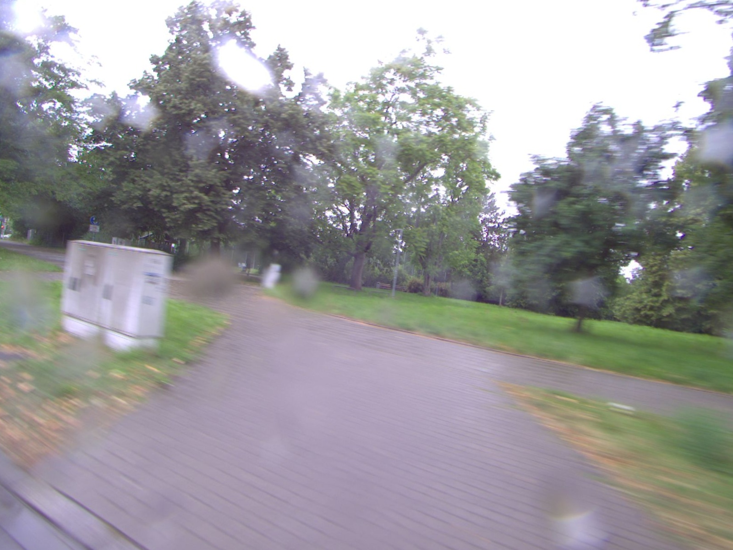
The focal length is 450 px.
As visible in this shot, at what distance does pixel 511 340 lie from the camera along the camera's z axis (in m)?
9.44

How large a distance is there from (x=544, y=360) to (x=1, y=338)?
8.63m

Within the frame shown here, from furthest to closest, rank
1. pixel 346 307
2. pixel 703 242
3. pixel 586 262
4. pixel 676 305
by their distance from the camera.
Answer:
1. pixel 676 305
2. pixel 703 242
3. pixel 346 307
4. pixel 586 262

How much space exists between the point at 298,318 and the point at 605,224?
8245 mm

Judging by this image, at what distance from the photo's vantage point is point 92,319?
624 cm

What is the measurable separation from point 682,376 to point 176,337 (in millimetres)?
8350

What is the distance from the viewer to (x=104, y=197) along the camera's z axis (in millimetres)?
23176

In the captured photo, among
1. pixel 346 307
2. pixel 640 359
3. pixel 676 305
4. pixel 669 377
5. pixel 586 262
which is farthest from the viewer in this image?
pixel 676 305

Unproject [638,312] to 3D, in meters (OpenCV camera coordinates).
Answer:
(23.20, 3.07, 38.94)

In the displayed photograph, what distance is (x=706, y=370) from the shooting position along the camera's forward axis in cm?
789

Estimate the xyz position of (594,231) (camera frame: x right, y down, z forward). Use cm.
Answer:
(648, -118, 1302)

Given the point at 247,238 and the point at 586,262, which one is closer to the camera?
the point at 586,262

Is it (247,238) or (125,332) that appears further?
(247,238)

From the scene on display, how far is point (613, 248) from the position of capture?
47.3 feet

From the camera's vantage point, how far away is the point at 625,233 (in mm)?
11361

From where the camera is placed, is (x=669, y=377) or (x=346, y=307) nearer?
(x=669, y=377)

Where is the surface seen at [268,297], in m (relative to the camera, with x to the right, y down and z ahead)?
(-3.39, 0.74, 15.54)

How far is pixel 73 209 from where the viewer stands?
35629mm

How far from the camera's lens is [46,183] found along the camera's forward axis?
24.2 metres

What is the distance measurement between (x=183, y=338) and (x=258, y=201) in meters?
17.5

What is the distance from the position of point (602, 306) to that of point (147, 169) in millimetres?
57828

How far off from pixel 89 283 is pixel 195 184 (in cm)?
1556

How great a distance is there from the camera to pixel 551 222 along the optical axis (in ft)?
42.8
